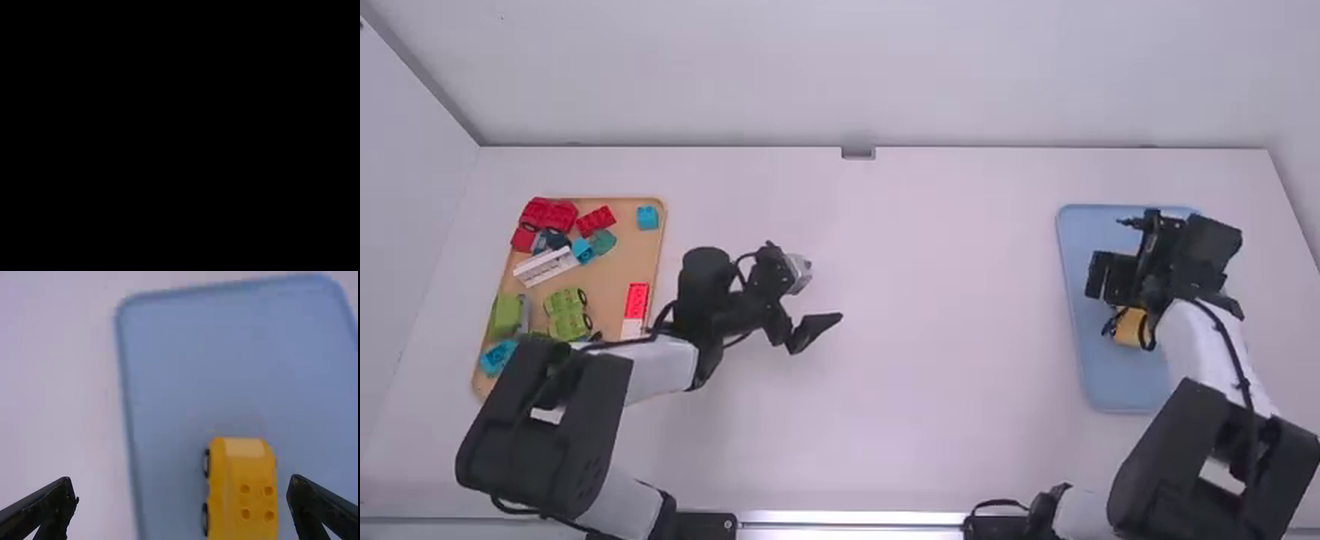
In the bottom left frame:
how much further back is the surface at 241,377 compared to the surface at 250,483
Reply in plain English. The surface at 241,377 sits deeper in the scene than the surface at 250,483, by 8.2 cm.
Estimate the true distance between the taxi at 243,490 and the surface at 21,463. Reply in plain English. A straight line from the taxi at 243,490 to the surface at 21,463 would be 21.7 cm long.
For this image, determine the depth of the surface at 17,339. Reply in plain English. Measured from the camera, the surface at 17,339 is 25.4 cm away.
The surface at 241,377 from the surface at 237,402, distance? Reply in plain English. From the surface at 241,377 to the surface at 237,402 it is 2.9 cm.
